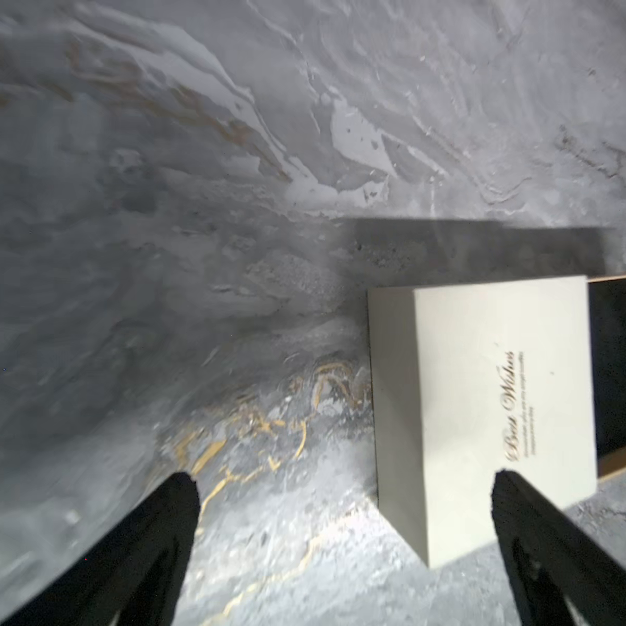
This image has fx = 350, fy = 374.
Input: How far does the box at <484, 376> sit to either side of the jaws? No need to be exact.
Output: 5 centimeters right
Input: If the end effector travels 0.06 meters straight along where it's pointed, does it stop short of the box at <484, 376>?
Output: no
